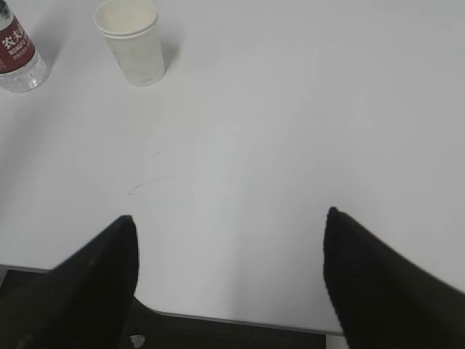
**Question:** What's the left-right and up-down distance between where the gripper is pointing and the label?
1) left: 25 centimeters, up: 2 centimeters 2) right: 25 centimeters, up: 2 centimeters
**Answer:** 1)

**Question:** What's the left-right and up-down distance between where the gripper is pointing and the cup?
1) left: 12 centimeters, down: 5 centimeters 2) right: 12 centimeters, down: 5 centimeters 3) left: 12 centimeters, up: 5 centimeters 4) right: 12 centimeters, up: 5 centimeters
**Answer:** 3)

**Question:** What's the distance from my viewpoint to the bottle?
1) 81 centimeters 2) 45 centimeters
**Answer:** 2)

